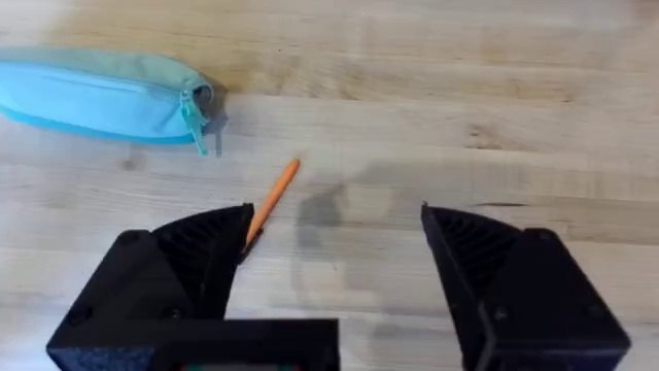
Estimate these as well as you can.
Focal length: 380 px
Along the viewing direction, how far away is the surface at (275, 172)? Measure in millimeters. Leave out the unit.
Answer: 406
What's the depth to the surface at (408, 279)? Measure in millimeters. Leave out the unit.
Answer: 398
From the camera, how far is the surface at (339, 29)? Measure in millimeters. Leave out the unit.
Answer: 412
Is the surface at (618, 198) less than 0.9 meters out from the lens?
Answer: Yes
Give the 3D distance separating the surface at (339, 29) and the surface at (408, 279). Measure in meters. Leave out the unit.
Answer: 0.280
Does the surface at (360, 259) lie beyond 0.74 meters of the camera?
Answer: No
